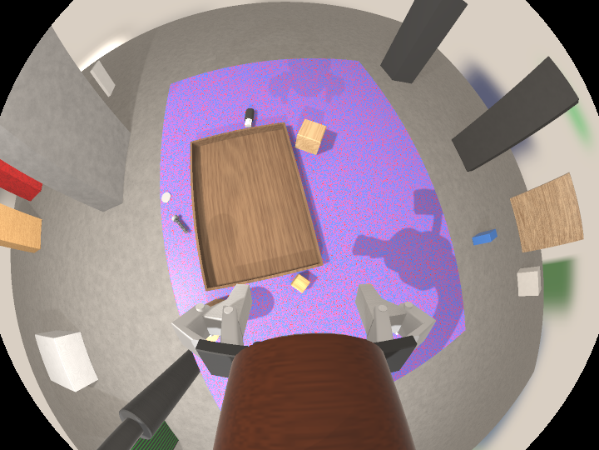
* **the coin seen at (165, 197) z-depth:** 28.2 cm
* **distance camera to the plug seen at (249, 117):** 32.1 cm
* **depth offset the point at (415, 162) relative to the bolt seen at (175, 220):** 9.1 cm
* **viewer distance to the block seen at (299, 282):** 26.5 cm
